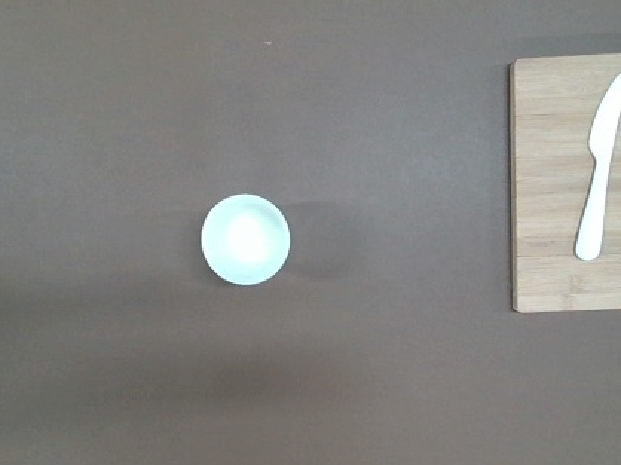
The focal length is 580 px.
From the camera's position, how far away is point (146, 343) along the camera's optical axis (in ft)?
1.906

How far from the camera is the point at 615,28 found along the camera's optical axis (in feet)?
1.804

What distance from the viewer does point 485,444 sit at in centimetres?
56.7

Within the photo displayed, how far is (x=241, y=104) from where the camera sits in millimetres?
570

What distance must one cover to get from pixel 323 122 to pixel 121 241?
0.232 meters

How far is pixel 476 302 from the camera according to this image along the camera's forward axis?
0.564 meters

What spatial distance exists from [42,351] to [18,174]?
0.180 m

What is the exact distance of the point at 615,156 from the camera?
21.32 inches

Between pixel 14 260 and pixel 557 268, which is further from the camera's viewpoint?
pixel 14 260

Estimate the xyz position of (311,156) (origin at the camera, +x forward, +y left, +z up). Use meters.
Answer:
(0.568, -0.001, 0.073)

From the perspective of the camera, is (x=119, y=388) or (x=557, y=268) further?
(x=119, y=388)

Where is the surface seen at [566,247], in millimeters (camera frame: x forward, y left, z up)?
(546, -246, -14)

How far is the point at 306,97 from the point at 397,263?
18.3cm

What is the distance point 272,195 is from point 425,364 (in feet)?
0.747

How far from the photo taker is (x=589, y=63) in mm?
540

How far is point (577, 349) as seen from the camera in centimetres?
55.9

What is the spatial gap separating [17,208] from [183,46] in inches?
9.12

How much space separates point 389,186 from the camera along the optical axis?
22.25 inches

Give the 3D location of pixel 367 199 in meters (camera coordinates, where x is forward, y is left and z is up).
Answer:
(0.566, -0.056, 0.031)

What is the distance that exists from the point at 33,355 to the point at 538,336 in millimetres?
515
